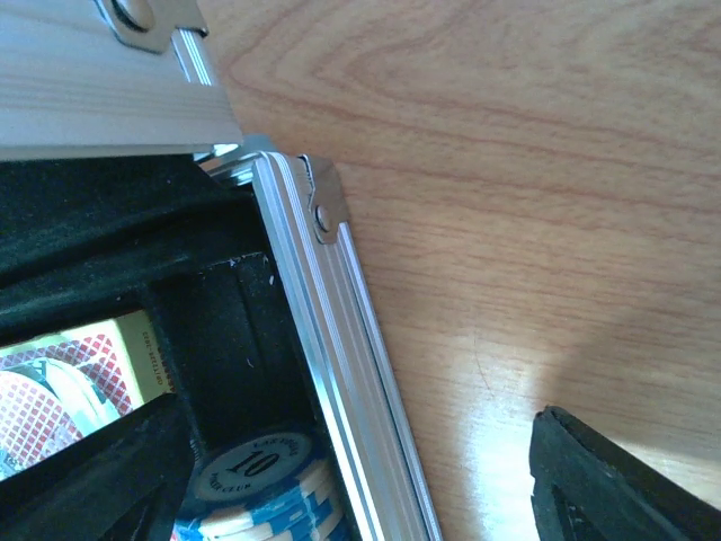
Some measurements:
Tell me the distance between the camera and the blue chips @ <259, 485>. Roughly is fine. The blue chips @ <259, 485> sit about 9 cm away.
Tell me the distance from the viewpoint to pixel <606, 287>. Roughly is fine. Its depth is about 9 cm.
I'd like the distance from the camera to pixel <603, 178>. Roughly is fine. Close to 9 cm.
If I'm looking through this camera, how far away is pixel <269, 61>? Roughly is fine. 11 cm or so.
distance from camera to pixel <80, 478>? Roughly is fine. Somewhere near 6 cm.
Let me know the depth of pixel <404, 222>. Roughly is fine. It's about 10 cm away.
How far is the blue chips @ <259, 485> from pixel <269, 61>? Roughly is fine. Somewhere around 10 cm.
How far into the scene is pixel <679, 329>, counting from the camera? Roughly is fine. 9 cm, roughly.
